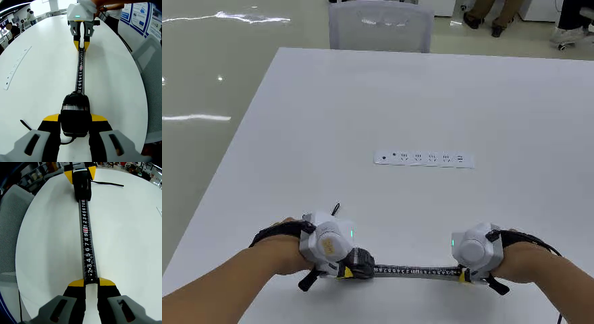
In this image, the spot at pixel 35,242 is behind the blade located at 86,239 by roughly 31 millimeters.
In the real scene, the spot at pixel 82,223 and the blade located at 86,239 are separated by 39 millimeters, point to point.
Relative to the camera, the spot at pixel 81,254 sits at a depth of 136 millimeters.
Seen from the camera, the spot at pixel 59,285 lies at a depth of 127 millimeters.
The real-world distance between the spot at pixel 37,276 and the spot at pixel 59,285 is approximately 66 millimeters.
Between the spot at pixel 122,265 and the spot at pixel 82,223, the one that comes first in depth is the spot at pixel 122,265.
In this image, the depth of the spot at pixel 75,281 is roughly 92 millimeters.
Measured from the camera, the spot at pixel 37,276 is 140 millimeters away.
